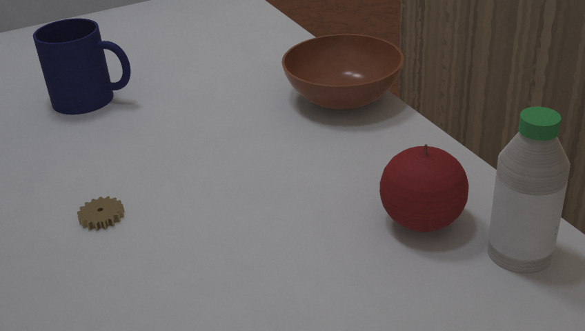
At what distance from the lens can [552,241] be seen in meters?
0.59

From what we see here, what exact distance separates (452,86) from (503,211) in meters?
0.83

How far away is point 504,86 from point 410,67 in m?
0.29

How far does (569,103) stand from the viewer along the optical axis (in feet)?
3.64

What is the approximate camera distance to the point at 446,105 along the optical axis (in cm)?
141.8

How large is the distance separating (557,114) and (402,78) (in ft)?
3.28

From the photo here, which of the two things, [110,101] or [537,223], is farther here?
[110,101]

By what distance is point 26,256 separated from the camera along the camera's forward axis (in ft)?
2.17

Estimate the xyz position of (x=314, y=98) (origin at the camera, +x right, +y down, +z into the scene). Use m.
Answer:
(0.025, -0.077, 0.825)

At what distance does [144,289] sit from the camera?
617 millimetres

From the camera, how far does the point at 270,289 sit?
0.61 metres

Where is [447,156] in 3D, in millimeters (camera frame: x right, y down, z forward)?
(137, -8, 636)

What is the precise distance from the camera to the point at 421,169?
620mm

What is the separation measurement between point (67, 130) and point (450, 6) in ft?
2.50

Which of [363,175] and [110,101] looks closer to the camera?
[363,175]

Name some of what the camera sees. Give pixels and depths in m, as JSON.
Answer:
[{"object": "mug", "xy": [77, 65], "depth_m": 0.853}, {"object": "bowl", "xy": [343, 69], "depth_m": 0.917}, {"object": "bottle", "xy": [529, 194], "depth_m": 0.561}, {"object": "gear", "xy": [101, 213], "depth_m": 0.697}]

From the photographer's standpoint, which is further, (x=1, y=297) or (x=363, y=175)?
(x=363, y=175)

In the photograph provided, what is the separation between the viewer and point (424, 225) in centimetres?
62.8
